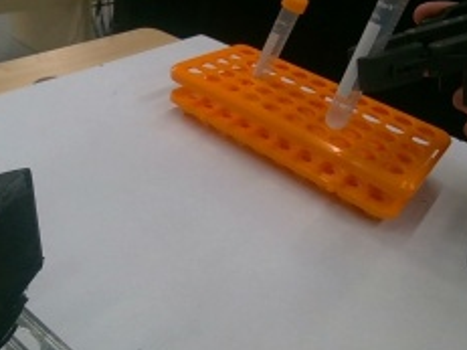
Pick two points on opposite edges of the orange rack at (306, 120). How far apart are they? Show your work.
Actual size ≈ 24.2 cm
Opposite edges: (182, 61), (423, 182)
Size in pixels = √((423 − 182)² + (182 − 61)²) = 270 px
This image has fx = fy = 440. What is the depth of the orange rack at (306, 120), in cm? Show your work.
Depth = focal length × actual size ÷ size in pixels = 440 × 24.2 ÷ 270 = 39.4 cm
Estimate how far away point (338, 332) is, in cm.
26.3
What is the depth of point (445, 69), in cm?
26.7
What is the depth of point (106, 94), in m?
0.456
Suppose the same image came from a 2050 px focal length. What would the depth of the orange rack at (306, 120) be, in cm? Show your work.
Depth = focal length × actual size ÷ size in pixels = 2050 × 24.2 ÷ 270 = 183.7 cm
